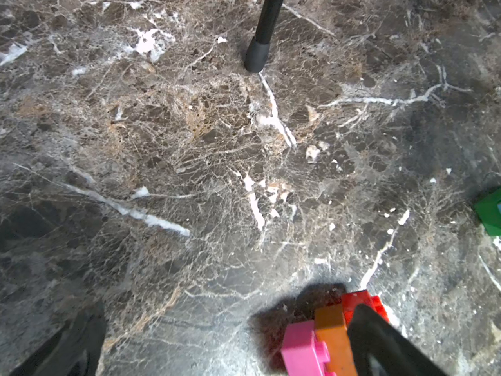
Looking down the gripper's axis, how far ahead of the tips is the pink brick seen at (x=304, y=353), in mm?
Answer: 26 mm.
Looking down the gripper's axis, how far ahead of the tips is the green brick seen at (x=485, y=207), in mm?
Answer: 155 mm.
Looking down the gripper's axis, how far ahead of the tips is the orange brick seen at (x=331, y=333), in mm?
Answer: 37 mm.
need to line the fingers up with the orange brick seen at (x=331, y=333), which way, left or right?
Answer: Right.
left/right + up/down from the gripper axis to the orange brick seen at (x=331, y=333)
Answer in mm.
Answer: 66 mm right, 67 mm down.
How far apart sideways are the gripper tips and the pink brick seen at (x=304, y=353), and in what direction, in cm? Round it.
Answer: 5 cm right.
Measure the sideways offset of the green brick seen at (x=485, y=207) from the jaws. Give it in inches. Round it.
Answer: 10 in right.
